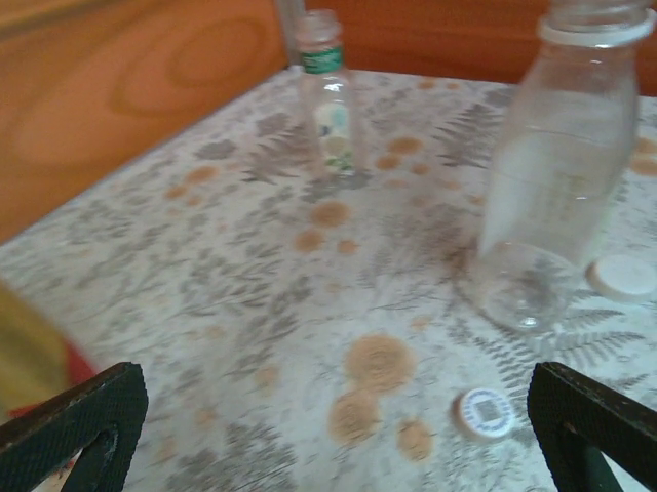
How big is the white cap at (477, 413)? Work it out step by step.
Physical size: about 3.1 cm
Edges: (456, 413), (513, 413)
Size in pixels = 513 - 456 = 57 px
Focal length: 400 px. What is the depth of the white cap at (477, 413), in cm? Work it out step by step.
Depth = focal length * physical size / size in pixels = 400 * 3.1 / 57 = 21.8 cm
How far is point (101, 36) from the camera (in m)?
0.511
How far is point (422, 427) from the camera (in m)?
0.236
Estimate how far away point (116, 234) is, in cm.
43.2
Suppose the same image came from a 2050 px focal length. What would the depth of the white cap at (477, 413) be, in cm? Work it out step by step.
Depth = focal length * physical size / size in pixels = 2050 * 3.1 / 57 = 111.5 cm
